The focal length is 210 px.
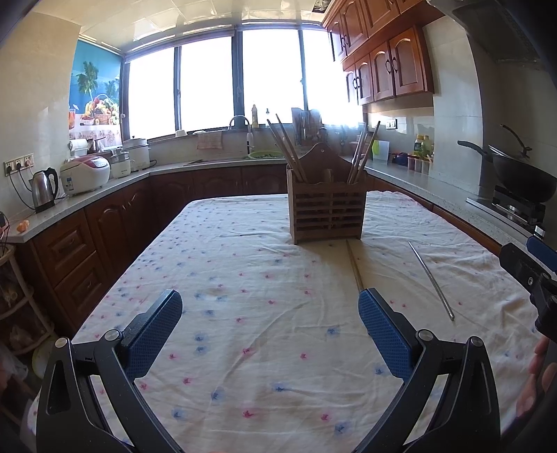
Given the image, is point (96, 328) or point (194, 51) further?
point (194, 51)

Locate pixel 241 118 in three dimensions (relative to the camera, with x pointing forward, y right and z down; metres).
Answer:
(1.823, -0.246, -1.037)

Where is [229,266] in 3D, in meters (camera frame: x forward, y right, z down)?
(0.339, -0.062, 0.060)

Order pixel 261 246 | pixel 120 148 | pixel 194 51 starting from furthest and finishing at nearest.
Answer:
pixel 194 51 → pixel 120 148 → pixel 261 246

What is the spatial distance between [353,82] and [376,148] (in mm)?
803

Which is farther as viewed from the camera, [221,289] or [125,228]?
[125,228]

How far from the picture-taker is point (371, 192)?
70.3cm

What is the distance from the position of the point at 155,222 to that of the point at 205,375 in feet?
5.224

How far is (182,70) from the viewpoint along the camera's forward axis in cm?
170.1

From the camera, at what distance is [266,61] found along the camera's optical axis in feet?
5.573

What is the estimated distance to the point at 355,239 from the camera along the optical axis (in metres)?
0.404

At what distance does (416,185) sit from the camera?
0.638 meters

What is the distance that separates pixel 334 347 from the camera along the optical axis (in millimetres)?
187

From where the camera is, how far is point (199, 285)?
29.2cm

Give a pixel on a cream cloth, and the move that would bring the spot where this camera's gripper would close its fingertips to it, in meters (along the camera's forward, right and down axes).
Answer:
(244, 265), offset (0.209, -0.038, 0.023)

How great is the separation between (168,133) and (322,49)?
1.880 metres

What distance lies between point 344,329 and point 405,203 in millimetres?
582

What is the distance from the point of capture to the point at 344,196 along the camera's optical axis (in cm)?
37.5
